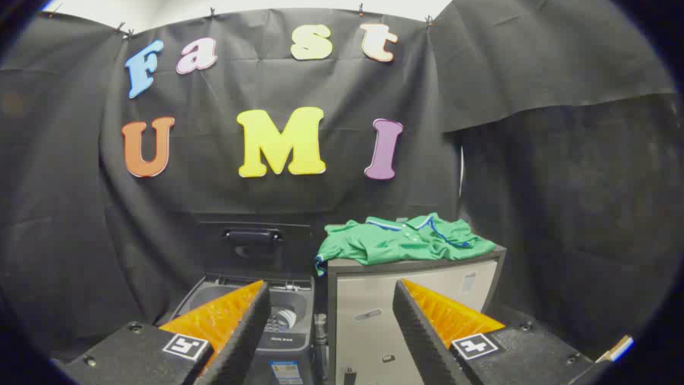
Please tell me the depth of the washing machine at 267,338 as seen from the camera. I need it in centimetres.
46.2
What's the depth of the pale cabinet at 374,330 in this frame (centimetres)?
45.3
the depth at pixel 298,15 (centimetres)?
93.2
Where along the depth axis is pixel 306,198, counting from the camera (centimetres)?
102.9
